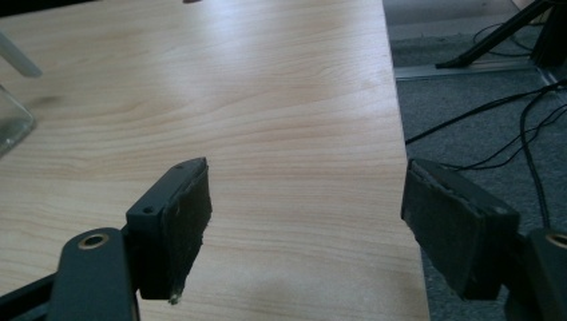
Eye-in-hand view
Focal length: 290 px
**Question:** How much further from the lens than the point at x=368, y=191 is the point at x=86, y=104? [mm]
**Answer:** roughly 122 millimetres

**Question:** Quick sanity check: the point at x=385, y=182 more than 60 millimetres out from the camera?
**Answer:** yes

**Question:** What's the difference between how far the point at x=115, y=157 is and how far the point at x=242, y=216 is from the camera? [mm]
**Answer:** roughly 54 millimetres

**Question:** I want to know how far the point at x=237, y=297 is from the camera. [mm]
**Answer:** roughly 119 millimetres

